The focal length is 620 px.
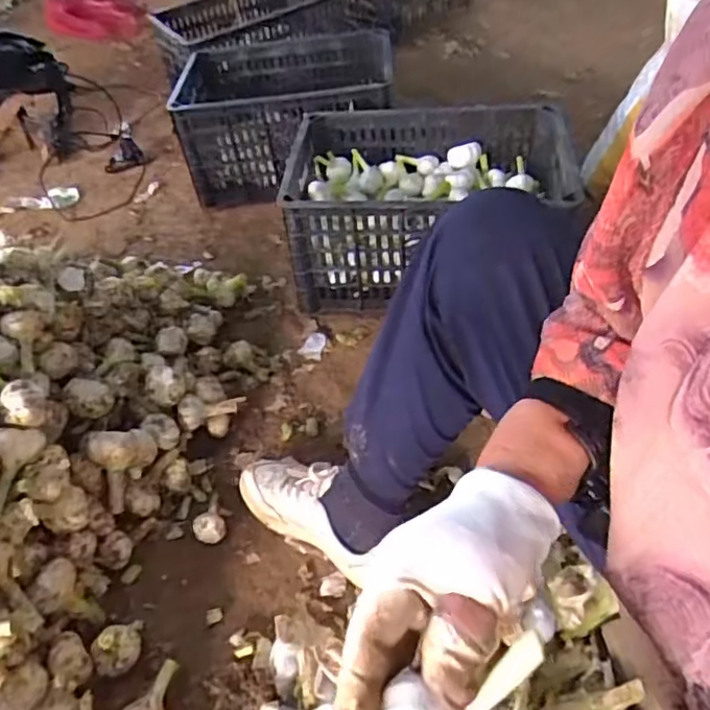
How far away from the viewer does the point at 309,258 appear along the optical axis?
1014mm

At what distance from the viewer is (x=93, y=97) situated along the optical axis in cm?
177.9

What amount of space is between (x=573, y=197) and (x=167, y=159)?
1087mm

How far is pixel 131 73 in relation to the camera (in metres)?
2.04

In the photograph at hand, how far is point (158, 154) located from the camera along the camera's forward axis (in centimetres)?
163.8

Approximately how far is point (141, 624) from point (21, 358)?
0.36 m

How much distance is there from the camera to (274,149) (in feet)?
4.35

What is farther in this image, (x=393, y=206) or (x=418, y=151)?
(x=418, y=151)

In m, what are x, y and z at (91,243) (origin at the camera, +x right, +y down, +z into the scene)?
(-0.573, -0.242, 1.353)

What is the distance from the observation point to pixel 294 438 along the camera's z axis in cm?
93.7

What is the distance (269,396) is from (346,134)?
520 mm

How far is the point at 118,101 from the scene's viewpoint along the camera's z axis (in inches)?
71.71

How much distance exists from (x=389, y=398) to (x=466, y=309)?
0.13m

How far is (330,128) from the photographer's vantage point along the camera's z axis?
1156mm

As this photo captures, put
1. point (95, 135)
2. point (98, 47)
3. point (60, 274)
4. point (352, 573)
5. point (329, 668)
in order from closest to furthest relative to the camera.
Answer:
point (329, 668) → point (352, 573) → point (60, 274) → point (95, 135) → point (98, 47)

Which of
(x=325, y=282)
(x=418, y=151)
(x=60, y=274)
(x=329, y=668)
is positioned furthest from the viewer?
(x=418, y=151)

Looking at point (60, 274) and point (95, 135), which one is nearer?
point (60, 274)

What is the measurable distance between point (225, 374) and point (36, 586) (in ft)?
1.45

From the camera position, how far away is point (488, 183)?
1104mm

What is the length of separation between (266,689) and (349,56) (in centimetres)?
126.4

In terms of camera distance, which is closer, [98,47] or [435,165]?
[435,165]

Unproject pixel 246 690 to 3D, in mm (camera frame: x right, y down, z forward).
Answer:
(-114, 354, 658)

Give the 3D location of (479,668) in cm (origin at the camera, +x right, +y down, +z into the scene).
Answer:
(5.8, 14.6, 28.9)
